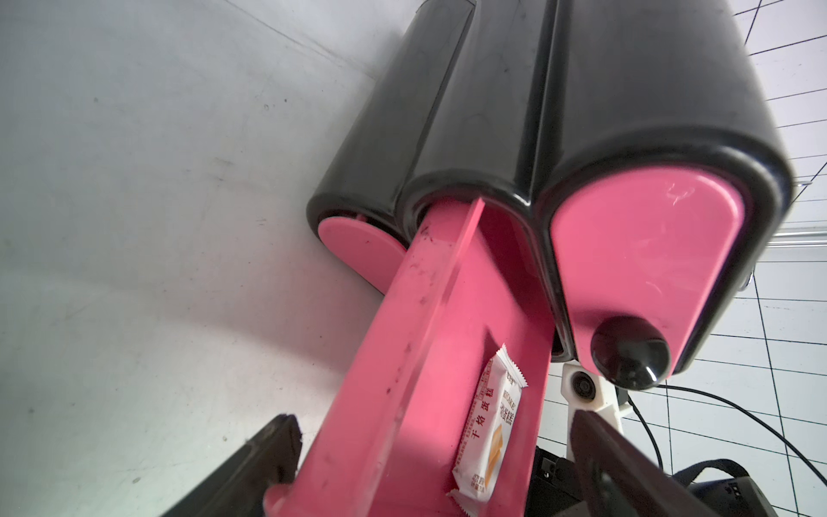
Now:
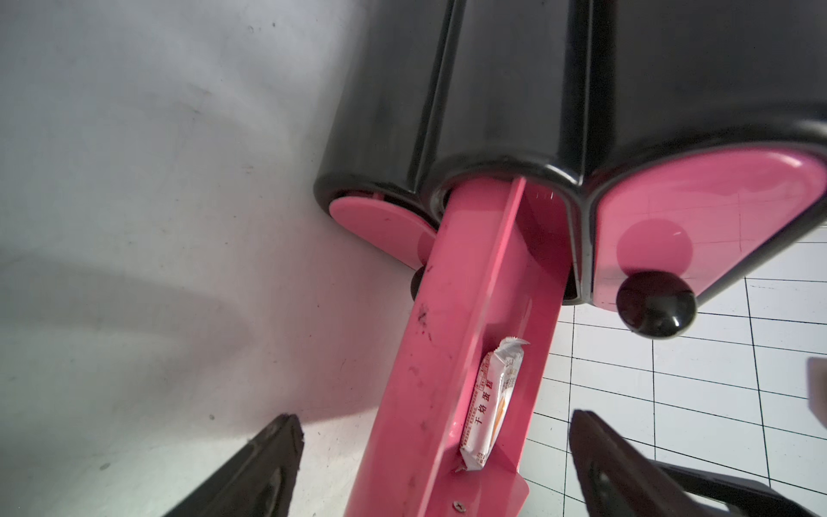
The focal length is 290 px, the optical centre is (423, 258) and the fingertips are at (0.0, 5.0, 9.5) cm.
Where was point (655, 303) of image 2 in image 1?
[628, 350]
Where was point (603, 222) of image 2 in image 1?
[559, 246]
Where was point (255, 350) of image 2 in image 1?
[263, 378]
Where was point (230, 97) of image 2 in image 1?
[248, 164]
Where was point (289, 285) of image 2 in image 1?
[294, 319]
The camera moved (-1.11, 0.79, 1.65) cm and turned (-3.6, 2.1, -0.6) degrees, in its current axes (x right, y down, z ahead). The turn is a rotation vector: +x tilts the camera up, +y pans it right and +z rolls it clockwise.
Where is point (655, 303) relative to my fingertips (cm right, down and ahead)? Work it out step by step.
Same point in image 1: (628, 350)
Lens distortion: small
Without the rotation = (628, 350) rotated by (3.6, -2.1, 0.6) degrees = (608, 330)
Parallax in x = 608 - 655 = -47 px
Pixels from centre = 608 - 423 = 185 px
Depth = (focal length * move right - pixels from centre * move ahead) / parallax = (290 * (-1.11) - 185 * 1.65) / (-47) = (-321.9 - 305.25) / (-47) = -627.15 / (-47) = 13.3 cm
Right of the camera ~ 10.6 cm
Down from the camera ~ 1.9 cm
Offset = (right, down, depth) - fingertips = (10.6, 1.9, 13.3) - (0.0, 5.0, 9.5) = (10.6, -3.1, 3.8) cm
Between the fingers? no
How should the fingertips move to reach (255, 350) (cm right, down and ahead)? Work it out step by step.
Same point in image 1: (263, 378)
Lens distortion: small
Without the rotation = (263, 378) rotated by (3.6, -2.1, 0.6) degrees = (252, 358)
Parallax in y = 358 - 350 = 8 px, too small to triangulate
Estimated depth ~ 12.2 cm
Right of the camera ~ -7.1 cm
Down from the camera ~ 3.6 cm
Offset = (right, down, depth) - fingertips = (-7.1, 3.6, 12.2) - (0.0, 5.0, 9.5) = (-7.1, -1.4, 2.7) cm
Between the fingers? no
